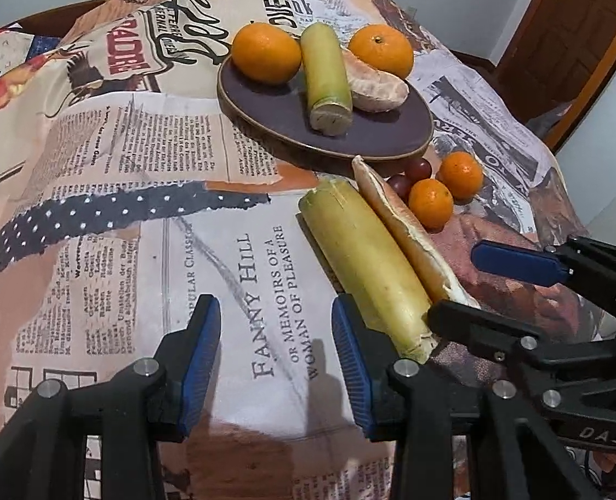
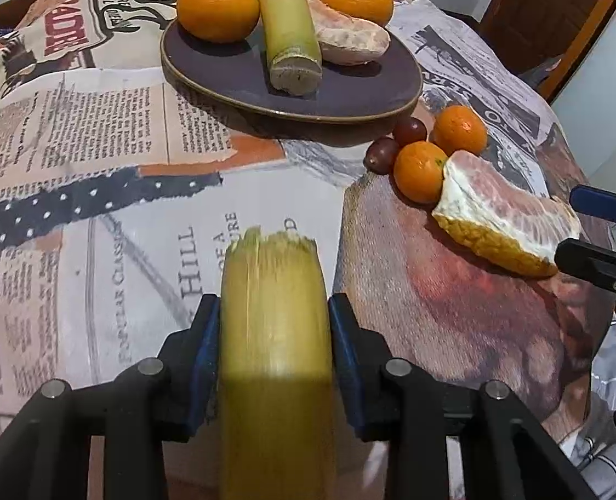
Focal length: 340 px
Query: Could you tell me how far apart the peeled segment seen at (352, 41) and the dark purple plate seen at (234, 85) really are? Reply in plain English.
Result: About 9.1 centimetres apart.
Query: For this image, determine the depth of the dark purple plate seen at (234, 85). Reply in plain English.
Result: It's about 18.9 centimetres away.
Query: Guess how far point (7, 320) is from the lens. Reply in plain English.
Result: I'd estimate 9.7 centimetres.
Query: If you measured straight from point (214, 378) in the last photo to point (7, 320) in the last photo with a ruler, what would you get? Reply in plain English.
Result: I get 9.8 centimetres.
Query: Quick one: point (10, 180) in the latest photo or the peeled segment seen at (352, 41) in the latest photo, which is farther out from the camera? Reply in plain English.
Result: I'd go with the peeled segment seen at (352, 41) in the latest photo.
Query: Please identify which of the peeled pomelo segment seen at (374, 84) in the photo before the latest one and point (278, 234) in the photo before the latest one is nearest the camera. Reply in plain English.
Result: point (278, 234) in the photo before the latest one
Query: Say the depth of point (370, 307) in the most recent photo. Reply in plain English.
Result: Roughly 13.8 centimetres from the viewpoint.
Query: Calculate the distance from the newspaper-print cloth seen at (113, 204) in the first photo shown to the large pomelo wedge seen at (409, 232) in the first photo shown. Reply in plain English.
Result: 16.4 centimetres or so.
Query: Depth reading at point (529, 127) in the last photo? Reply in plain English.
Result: Depth: 28.7 centimetres.
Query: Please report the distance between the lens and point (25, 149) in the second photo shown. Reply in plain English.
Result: 13.0 centimetres or so.
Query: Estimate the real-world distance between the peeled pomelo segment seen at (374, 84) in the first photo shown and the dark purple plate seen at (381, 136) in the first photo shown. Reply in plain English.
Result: Around 4.8 centimetres, point to point.
